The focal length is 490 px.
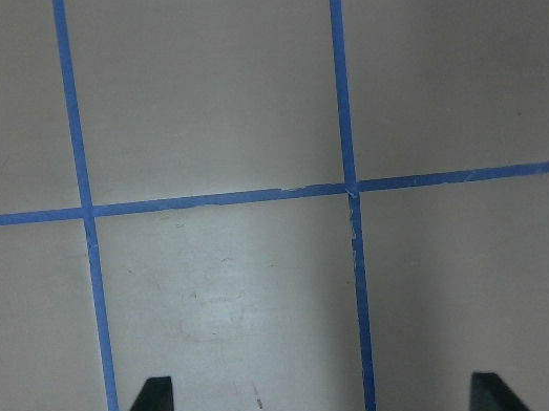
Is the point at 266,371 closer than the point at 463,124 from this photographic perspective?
No

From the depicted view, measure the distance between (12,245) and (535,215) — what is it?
47.4 centimetres

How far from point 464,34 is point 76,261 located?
0.400 metres

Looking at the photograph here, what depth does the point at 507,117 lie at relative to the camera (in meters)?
0.422

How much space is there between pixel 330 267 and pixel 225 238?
9.9cm

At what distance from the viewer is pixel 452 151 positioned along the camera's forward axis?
42.6 cm

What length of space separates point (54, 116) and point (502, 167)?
40.0cm

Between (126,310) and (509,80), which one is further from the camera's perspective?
(126,310)

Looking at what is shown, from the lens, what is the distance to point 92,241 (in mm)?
447

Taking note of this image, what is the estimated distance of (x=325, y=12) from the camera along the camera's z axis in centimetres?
42.0

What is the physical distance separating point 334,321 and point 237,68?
9.57 inches

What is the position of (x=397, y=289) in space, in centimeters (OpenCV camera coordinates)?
(11.1, 7.7, 44.0)

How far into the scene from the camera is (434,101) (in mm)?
423

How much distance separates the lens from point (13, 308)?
456 millimetres

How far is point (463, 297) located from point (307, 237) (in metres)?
0.152

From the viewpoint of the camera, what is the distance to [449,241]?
1.422ft

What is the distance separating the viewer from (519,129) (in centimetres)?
42.2

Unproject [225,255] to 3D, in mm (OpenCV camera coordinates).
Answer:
(-45, 45, 443)

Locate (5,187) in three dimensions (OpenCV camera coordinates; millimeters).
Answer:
(-244, -17, 446)

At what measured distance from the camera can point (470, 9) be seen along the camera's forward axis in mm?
415
